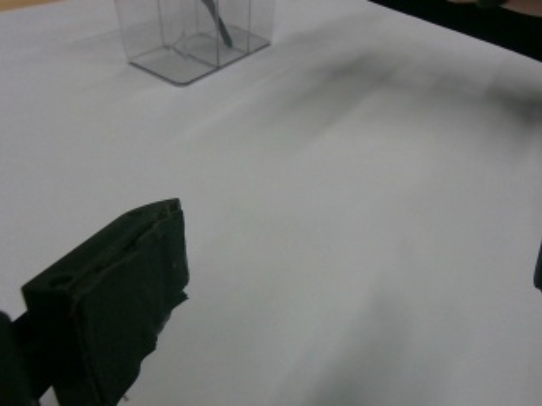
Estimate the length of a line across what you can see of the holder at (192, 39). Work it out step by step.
True span ≈ 12.9 cm
Edges: (124, 43), (270, 43)
Span in pixels = 270 − 124 = 146 px
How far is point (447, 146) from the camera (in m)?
0.289
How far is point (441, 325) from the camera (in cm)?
17.6
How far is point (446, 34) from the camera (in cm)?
47.5
